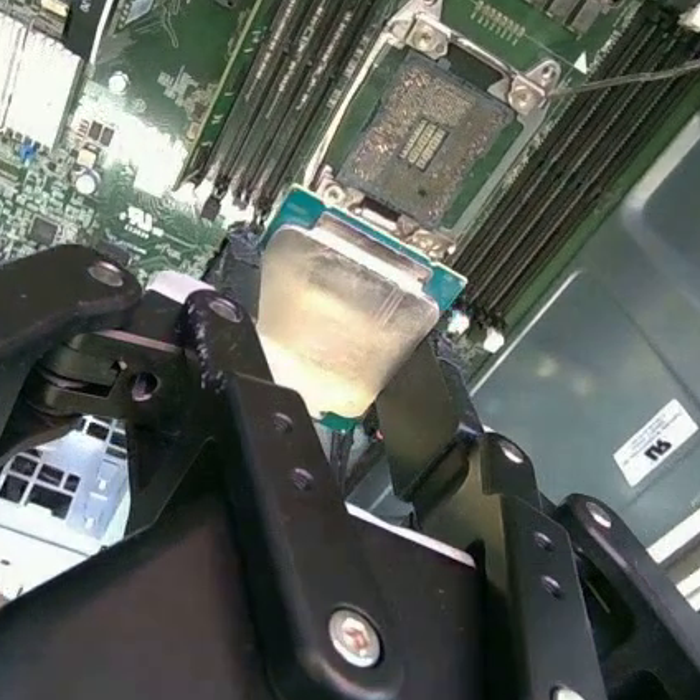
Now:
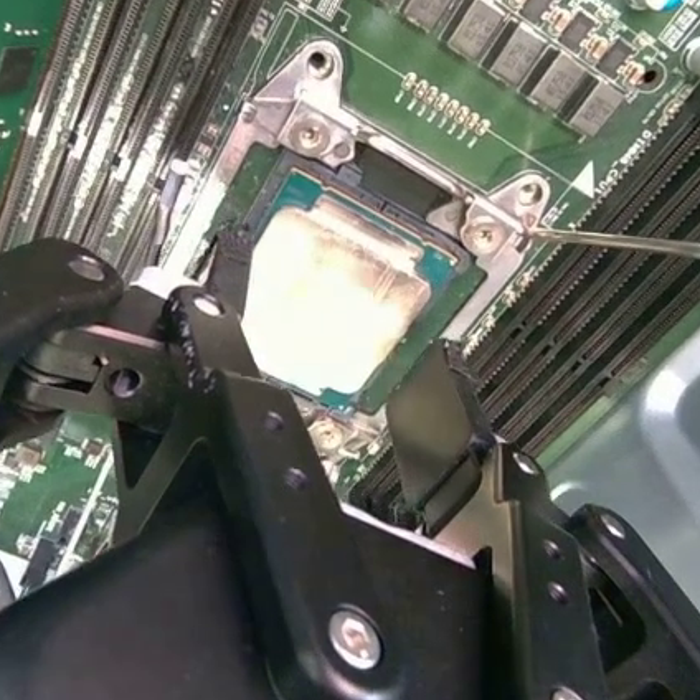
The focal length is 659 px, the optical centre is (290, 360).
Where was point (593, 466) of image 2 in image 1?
[592, 256]
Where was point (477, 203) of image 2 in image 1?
[518, 78]
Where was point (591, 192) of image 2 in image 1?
[585, 70]
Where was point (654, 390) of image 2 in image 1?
[629, 202]
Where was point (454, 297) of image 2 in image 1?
[503, 143]
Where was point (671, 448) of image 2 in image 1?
[639, 231]
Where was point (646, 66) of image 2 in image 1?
out of view
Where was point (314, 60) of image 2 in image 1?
out of view
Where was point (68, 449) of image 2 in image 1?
hidden
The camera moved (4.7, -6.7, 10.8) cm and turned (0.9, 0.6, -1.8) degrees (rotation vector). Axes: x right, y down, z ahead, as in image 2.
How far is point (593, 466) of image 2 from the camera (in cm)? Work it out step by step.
Same point in image 1: (592, 256)
Lens distortion: small
Without the rotation = (592, 256) rotated by (-0.9, -0.6, 1.8) degrees = (586, 276)
Shift in y = 276 - 466 = -190 px
Pixels from centre = 276 - 360 = -84 px
Depth = (focal length * move down - pixels from centre * move ahead) / shift = (659 * (-6.7) - (-84) * 10.8) / (-190) = (-4415.3 - (-907.2)) / (-190) = -3508.1 / (-190) = 18.5 cm
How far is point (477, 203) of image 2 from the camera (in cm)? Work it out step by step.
Same point in image 1: (518, 78)
Lens distortion: small
Without the rotation = (518, 78) rotated by (-0.9, -0.6, 1.8) degrees = (517, 98)
Shift in y = 98 - 203 = -105 px
Pixels from centre = 98 - 360 = -262 px
Depth = (focal length * move down - pixels from centre * move ahead) / shift = (659 * (-6.7) - (-262) * 10.8) / (-105) = (-4415.3 - (-2829.6)) / (-105) = -1585.7 / (-105) = 15.1 cm
